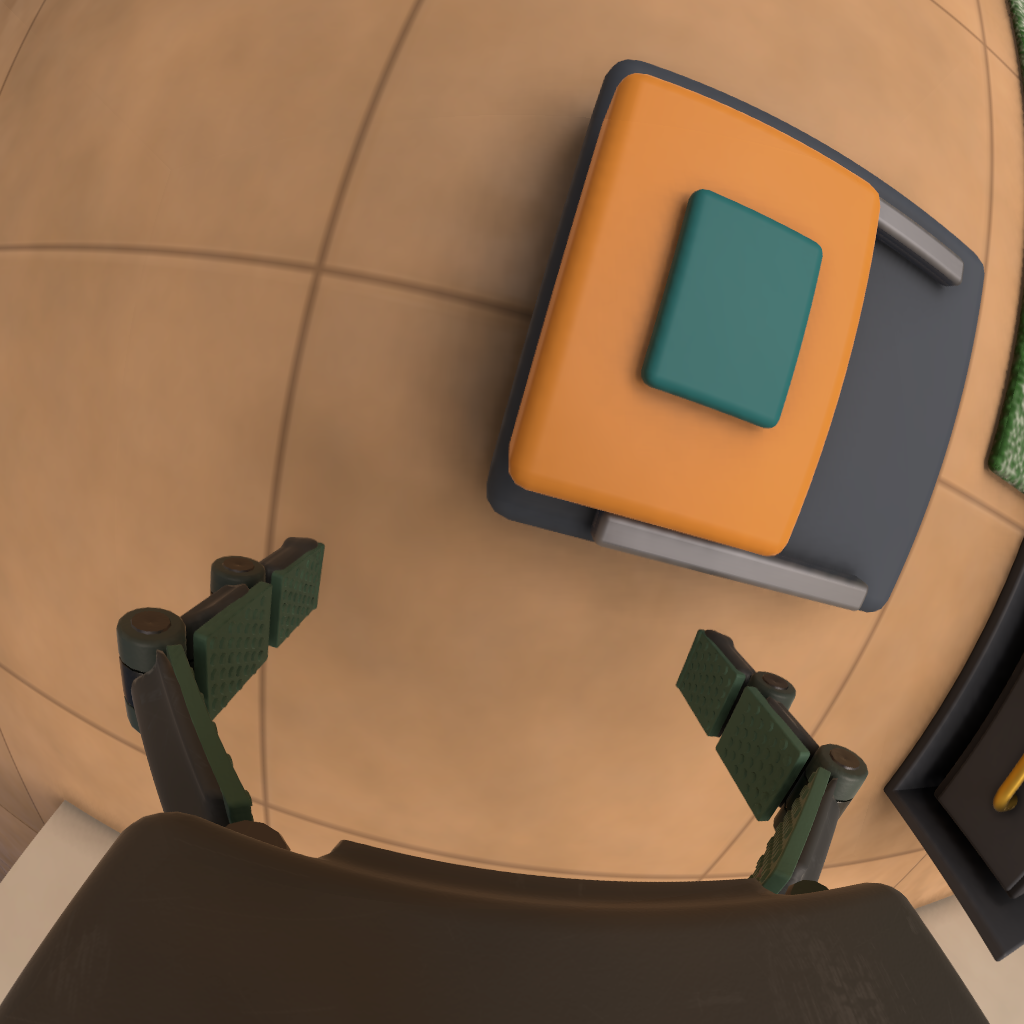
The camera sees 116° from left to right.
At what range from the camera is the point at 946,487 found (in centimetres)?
20.7

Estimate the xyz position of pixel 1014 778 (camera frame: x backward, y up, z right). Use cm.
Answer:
(-16.2, -15.9, 30.0)

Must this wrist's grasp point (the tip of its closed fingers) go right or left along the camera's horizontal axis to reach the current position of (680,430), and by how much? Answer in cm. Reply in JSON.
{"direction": "right", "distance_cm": 4.0}

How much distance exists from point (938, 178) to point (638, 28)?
0.175 meters

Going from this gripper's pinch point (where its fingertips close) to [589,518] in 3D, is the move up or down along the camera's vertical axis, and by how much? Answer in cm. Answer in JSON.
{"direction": "up", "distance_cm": 3.6}

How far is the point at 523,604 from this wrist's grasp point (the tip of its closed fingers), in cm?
5.8

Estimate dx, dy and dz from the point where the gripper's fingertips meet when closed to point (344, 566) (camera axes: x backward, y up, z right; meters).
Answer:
(-0.053, 0.014, -0.075)

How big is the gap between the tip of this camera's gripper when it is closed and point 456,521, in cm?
6.2

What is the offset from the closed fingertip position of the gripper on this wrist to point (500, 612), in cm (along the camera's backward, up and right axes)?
(-5.9, -0.7, -0.4)

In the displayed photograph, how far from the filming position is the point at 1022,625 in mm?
223

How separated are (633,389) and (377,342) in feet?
0.401

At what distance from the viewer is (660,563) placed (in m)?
0.218

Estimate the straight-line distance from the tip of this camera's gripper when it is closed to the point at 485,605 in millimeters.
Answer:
59

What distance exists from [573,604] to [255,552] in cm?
15.1

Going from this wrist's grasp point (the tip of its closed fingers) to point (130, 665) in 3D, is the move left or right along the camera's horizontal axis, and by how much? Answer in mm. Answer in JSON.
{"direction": "left", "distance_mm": 76}

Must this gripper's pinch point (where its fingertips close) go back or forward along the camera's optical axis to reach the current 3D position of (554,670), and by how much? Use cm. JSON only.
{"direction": "forward", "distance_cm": 6.9}

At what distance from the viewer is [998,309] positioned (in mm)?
176

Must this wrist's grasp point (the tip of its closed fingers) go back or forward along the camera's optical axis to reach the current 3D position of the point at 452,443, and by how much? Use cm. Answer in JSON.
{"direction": "forward", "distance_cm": 3.7}

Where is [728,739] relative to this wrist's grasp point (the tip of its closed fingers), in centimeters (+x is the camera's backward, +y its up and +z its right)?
(3.6, -2.9, 6.5)

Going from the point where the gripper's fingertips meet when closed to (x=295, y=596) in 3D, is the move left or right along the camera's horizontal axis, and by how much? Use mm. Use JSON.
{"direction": "left", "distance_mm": 64}
